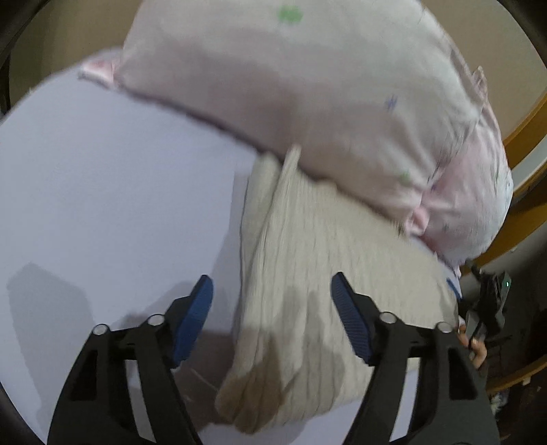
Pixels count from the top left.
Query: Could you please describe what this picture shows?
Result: A black gripper with open jaws is positioned over a beige piece of fabric lying on a pale lavender sheet, with a pale patterned pillow behind it.
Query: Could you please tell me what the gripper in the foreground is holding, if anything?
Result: Its jaws are open and it does not appear to be holding anything.
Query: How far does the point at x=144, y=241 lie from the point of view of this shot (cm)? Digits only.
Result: 11.8
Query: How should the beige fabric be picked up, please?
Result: Pinch a raised fold and lift gently.
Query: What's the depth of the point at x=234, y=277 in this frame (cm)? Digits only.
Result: 14.3
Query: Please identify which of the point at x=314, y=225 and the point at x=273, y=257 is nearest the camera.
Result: point at x=273, y=257
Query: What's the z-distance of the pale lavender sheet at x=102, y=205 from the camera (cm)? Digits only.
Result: 11.0
